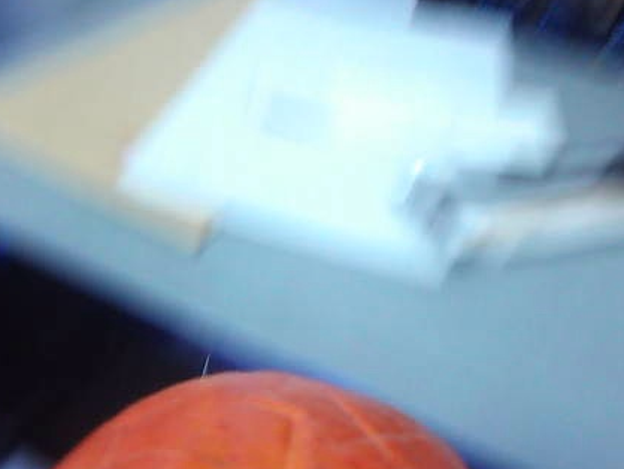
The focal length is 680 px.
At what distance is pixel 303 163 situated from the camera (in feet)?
0.921

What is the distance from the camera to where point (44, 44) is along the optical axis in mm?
347

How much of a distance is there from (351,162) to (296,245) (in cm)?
5.6

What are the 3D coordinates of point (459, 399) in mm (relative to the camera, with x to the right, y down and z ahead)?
(43, 49, 199)

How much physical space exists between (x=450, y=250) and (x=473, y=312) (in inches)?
1.18

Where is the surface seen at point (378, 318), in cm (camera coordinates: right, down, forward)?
(2.2, 2.8, 22.1)

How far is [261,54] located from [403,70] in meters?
0.073

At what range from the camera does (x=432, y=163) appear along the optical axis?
0.287 meters

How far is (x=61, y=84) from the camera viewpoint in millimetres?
317

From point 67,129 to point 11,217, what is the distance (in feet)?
0.187

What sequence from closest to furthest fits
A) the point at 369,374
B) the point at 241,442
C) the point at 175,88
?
the point at 241,442
the point at 369,374
the point at 175,88

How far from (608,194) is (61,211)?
0.209m

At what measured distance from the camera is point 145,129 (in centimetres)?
29.3

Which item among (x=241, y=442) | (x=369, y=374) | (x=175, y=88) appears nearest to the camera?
(x=241, y=442)

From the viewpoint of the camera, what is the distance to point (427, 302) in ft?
0.748

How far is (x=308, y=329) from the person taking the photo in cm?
21.6

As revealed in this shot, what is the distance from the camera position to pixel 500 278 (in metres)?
0.239

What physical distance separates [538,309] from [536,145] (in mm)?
100

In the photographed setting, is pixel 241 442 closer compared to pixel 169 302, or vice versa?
pixel 241 442

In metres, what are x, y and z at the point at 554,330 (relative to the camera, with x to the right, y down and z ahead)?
(0.080, 0.032, 0.222)

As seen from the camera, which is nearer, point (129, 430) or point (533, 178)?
point (129, 430)

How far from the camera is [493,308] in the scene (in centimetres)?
22.8
